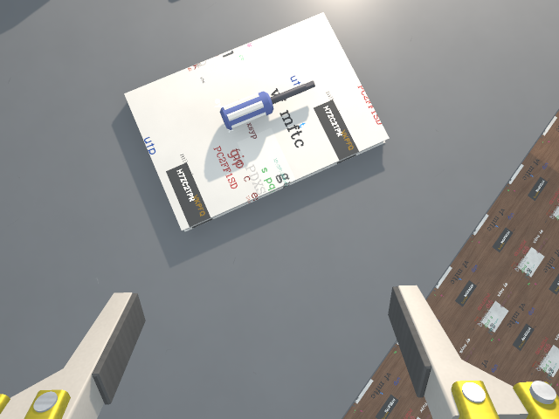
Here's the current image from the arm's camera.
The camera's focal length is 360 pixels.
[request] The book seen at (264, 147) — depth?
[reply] roughly 0.385 metres
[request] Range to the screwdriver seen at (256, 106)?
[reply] roughly 0.365 metres
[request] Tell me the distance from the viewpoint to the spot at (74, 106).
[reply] roughly 0.404 metres
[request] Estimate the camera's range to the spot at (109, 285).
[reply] roughly 0.375 metres
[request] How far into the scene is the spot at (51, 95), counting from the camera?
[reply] roughly 0.406 metres
